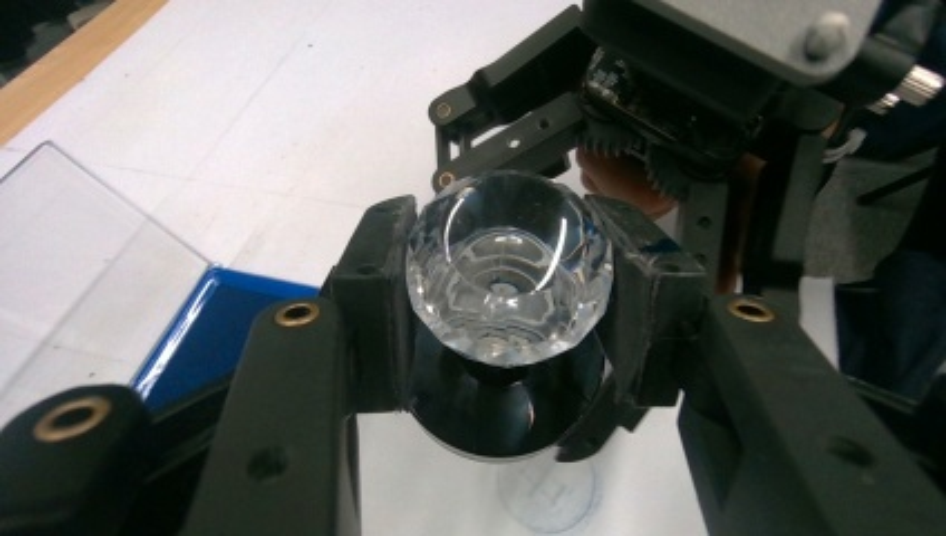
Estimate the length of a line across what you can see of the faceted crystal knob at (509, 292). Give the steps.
Physical span ≈ 3.6 cm
Endpoints: (509, 173), (509, 365)
Span in the image = 365 - 173 = 192 px
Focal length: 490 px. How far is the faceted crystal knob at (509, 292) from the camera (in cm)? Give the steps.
Depth = focal length × physical span / span in the image = 490 × 3.6 / 192 = 9.2 cm
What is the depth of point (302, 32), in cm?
39.6
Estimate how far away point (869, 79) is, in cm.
12.2
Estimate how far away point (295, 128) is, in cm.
32.8
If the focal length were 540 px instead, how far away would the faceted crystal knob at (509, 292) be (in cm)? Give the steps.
Depth = focal length × physical span / span in the image = 540 × 3.6 / 192 = 10.1 cm
